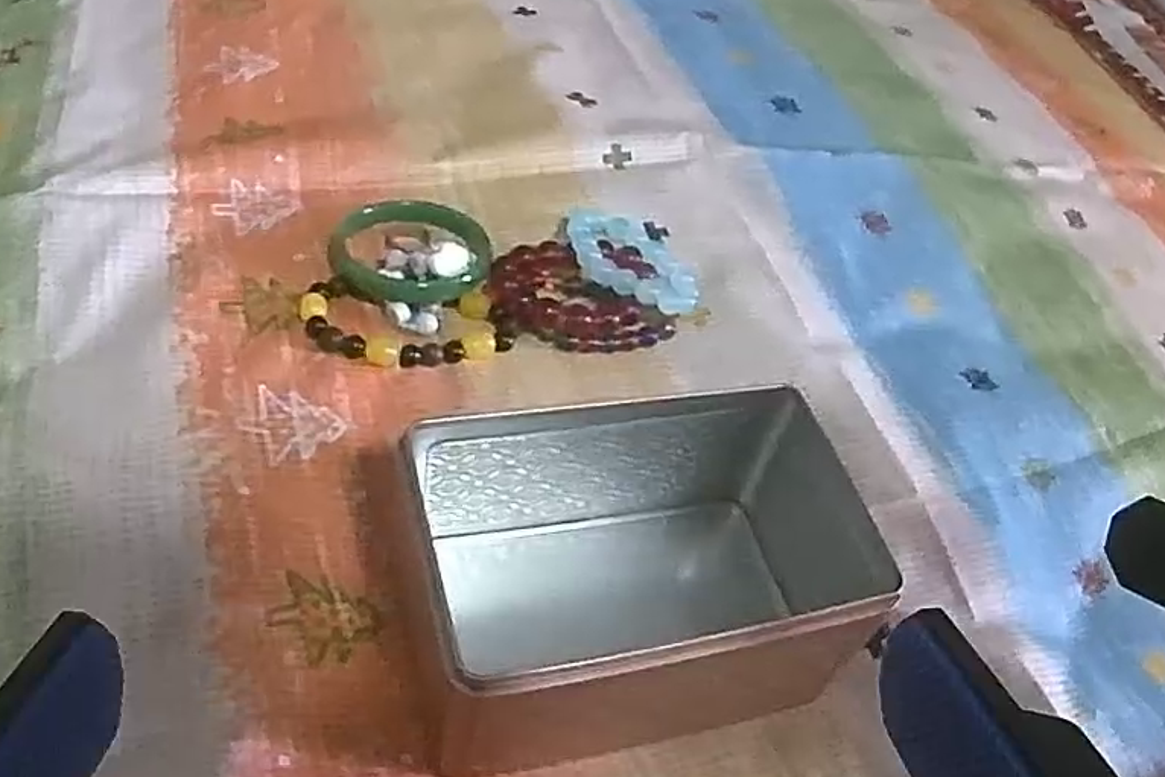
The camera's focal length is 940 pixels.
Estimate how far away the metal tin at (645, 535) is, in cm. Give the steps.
Actual size ≈ 10.8 cm
Opposite edges: (626, 403), (676, 734)
Apparent size = √((676 − 626)² + (734 − 403)²) = 335 px
Depth = focal length × actual size / apparent size = 940 × 10.8 / 335 = 30.3 cm
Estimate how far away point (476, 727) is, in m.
0.24
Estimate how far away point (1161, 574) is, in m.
0.13
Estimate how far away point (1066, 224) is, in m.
0.54
